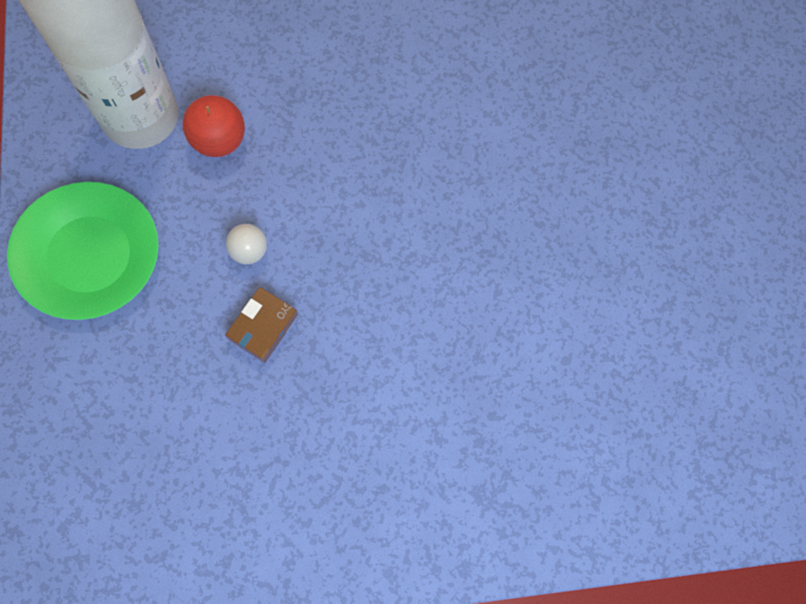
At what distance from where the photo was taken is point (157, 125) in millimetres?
788

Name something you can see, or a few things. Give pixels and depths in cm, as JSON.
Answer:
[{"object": "plate", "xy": [83, 251], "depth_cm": 77.3}, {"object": "ball", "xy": [246, 244], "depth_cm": 75.1}]

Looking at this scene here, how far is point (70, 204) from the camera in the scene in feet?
2.552

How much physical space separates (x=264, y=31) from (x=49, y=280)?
0.379 metres

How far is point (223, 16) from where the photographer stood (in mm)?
867

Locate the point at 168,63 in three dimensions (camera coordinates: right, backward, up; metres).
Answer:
(-0.273, -0.845, 0.278)

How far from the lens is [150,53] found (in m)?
0.708

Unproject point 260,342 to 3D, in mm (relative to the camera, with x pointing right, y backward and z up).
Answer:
(-145, -741, -41)

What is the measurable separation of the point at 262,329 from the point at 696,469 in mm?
481

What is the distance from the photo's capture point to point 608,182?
85.1cm

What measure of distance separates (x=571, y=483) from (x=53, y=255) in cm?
59.6

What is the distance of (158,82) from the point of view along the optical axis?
744 mm

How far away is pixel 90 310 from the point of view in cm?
74.5

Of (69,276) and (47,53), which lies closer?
(69,276)

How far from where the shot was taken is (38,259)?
763 mm

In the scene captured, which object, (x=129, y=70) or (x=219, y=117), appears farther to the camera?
(x=219, y=117)

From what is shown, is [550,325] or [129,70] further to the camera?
[550,325]

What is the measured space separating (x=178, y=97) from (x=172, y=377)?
32.5 centimetres
